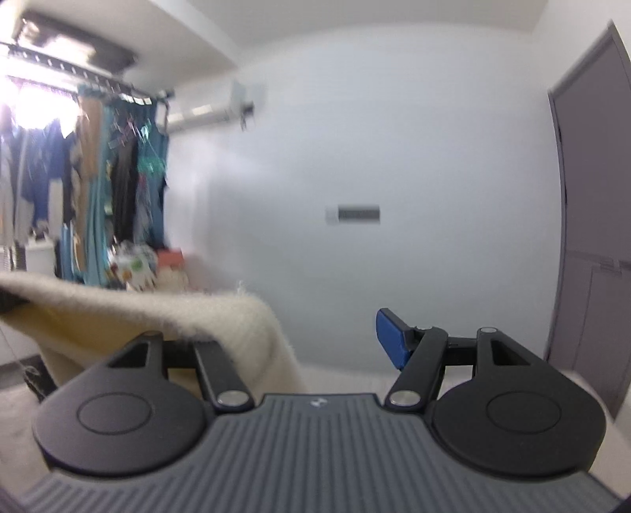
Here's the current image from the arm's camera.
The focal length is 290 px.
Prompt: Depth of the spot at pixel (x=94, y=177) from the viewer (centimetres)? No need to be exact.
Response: Looks like 132 centimetres.

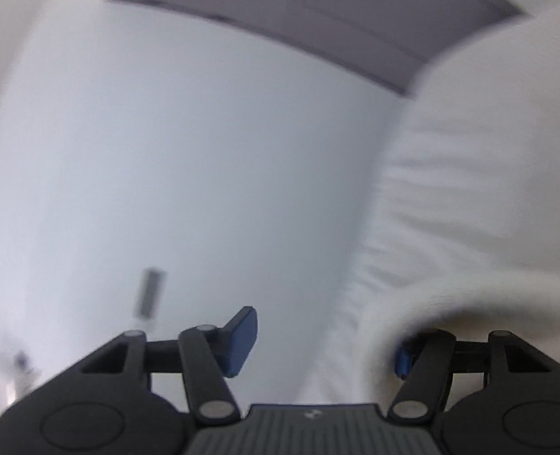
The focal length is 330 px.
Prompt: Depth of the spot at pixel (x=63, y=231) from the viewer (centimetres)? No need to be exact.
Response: Looks like 155 centimetres.

